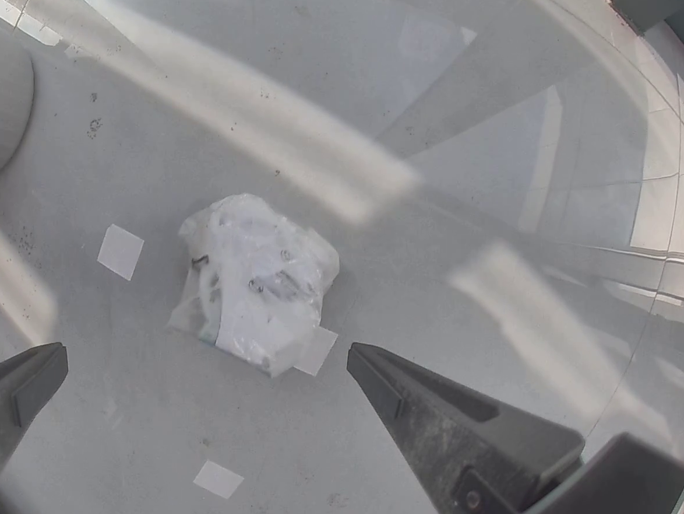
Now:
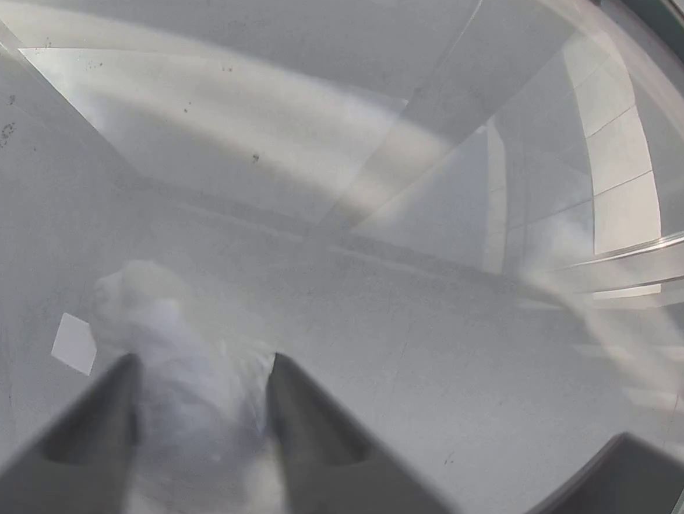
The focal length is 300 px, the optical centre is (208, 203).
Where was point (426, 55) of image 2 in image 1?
[430, 92]
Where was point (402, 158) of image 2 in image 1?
[382, 182]
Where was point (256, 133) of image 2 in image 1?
[281, 151]
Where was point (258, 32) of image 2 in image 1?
[294, 60]
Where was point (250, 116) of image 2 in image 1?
[279, 137]
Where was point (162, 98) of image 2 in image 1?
[217, 114]
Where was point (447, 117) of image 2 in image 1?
[429, 152]
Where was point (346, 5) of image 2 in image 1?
[372, 35]
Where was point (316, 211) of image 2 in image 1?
[314, 212]
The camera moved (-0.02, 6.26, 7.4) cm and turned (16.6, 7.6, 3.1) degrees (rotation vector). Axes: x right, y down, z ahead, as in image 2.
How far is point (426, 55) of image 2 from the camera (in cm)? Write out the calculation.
In image 1: (430, 92)
Lens distortion: too large to triangulate
Estimated depth ≈ 15.3 cm
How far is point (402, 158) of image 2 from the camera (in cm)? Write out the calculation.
In image 1: (382, 182)
Lens distortion: too large to triangulate
Estimated depth ≈ 13.9 cm
